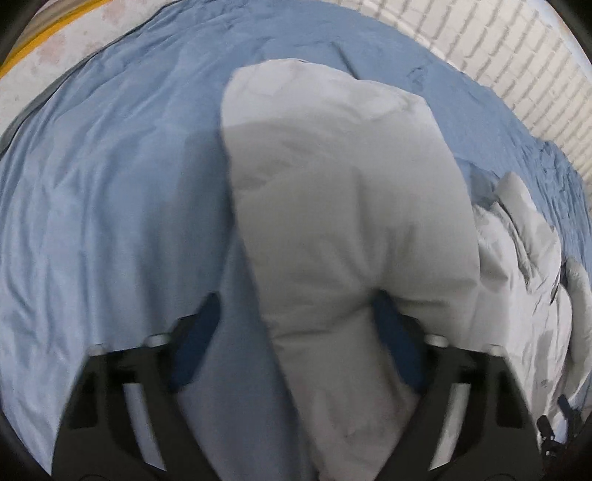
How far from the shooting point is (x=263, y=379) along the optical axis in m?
0.129

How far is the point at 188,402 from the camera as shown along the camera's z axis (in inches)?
4.41

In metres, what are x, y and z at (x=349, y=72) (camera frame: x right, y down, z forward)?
(0.082, -0.257, 0.281)

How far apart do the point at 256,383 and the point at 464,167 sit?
34.8 cm

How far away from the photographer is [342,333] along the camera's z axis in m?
0.110

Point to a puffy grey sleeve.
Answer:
(333, 192)

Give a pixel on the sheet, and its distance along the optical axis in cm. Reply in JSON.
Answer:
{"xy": [110, 184], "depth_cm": 15.2}

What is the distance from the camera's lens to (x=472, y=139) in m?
0.291

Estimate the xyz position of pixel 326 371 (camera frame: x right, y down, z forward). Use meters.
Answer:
(0.016, 0.072, 0.108)

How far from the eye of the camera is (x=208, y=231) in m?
0.159

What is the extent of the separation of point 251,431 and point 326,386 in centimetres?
6.8

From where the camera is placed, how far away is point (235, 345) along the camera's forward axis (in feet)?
0.442

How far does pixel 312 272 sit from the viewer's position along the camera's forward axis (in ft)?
0.370

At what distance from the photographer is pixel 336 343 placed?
0.361ft

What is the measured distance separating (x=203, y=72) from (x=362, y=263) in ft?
1.017

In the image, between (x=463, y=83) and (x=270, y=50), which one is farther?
(x=463, y=83)

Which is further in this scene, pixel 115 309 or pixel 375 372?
pixel 115 309

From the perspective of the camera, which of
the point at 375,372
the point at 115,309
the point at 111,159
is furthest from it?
the point at 111,159

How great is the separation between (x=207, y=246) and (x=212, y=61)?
286mm
